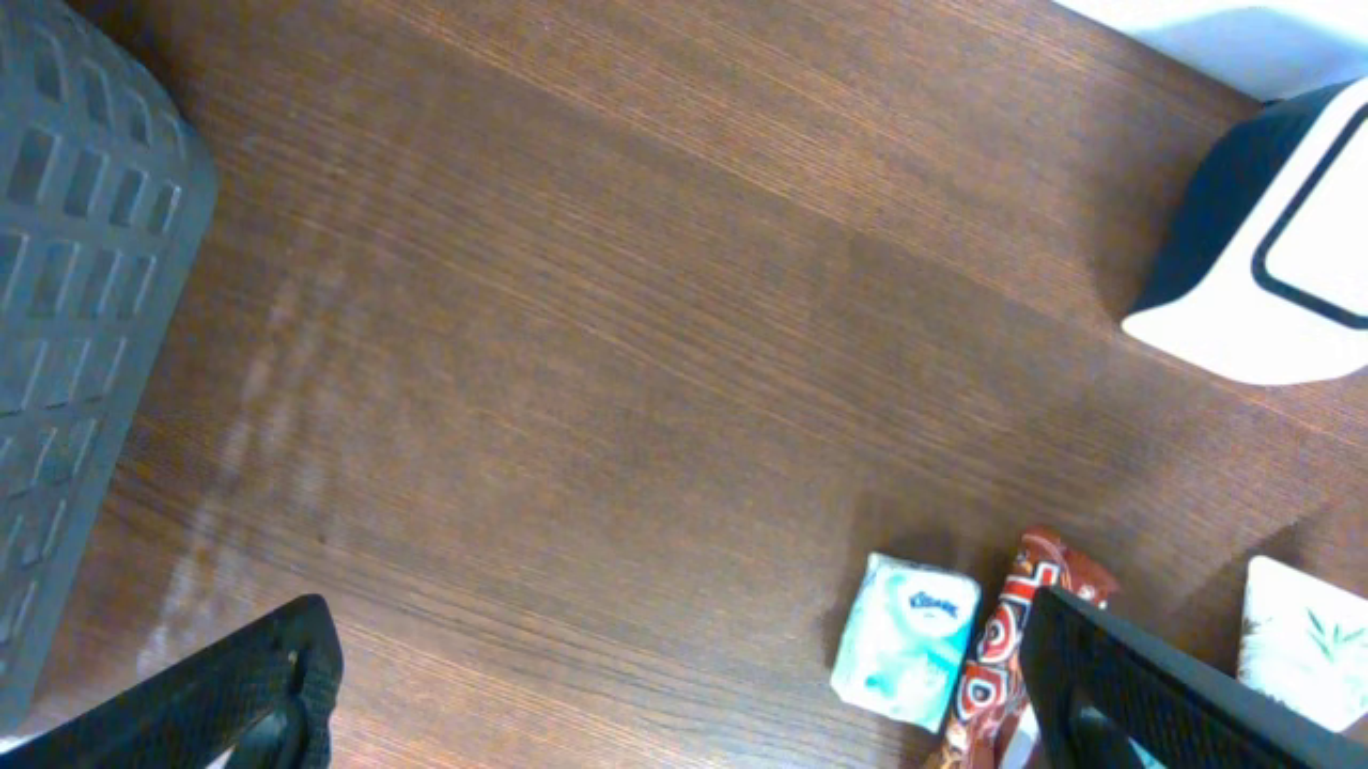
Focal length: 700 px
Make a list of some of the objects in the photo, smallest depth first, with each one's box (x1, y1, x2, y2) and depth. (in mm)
gray plastic basket: [0, 0, 216, 728], 248 mm
white and blue packet: [831, 553, 981, 733], 331 mm
red snack bar wrapper: [923, 528, 1118, 769], 336 mm
white and green packet: [1238, 555, 1368, 733], 344 mm

